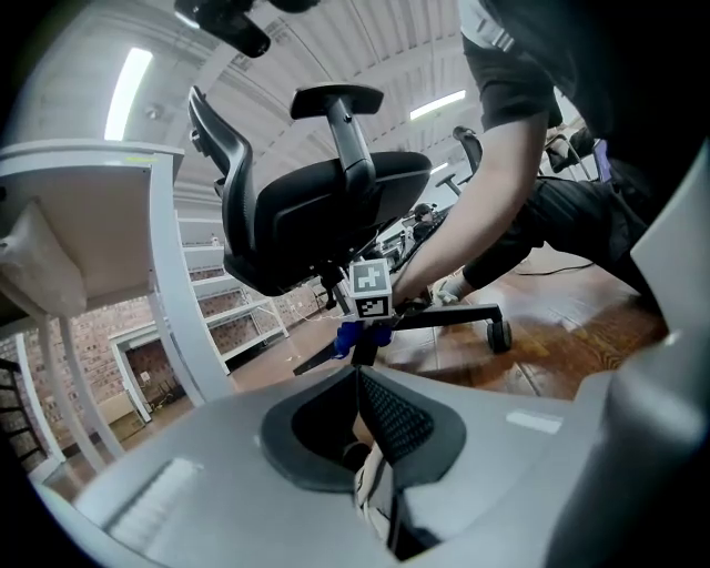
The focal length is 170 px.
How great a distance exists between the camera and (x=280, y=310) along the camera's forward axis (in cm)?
299.5

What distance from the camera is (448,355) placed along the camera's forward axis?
384 millimetres

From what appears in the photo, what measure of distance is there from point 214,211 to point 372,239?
343.4cm

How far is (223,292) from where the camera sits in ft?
7.125

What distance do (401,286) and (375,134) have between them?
4.363 meters

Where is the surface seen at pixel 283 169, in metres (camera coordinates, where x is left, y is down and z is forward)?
(1.417, -2.288, 2.860)

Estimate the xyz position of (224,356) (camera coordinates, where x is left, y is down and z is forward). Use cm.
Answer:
(133.1, 77.1, 139.2)

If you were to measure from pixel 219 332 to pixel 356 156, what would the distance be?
2.661 meters

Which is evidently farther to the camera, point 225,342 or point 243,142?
point 225,342

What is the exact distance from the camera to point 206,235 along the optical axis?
75.67 inches

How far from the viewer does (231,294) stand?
228.5cm

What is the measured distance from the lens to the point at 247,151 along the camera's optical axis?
25.4 centimetres

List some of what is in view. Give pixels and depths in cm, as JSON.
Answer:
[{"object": "chair", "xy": [322, 211], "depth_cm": 29.4}]

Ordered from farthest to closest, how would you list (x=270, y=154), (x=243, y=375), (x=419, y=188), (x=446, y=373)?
(x=270, y=154), (x=243, y=375), (x=419, y=188), (x=446, y=373)

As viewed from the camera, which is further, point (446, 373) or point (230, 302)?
point (230, 302)

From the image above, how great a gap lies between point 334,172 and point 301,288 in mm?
3705

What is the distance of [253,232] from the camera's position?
28.4 cm

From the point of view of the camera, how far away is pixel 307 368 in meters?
0.527
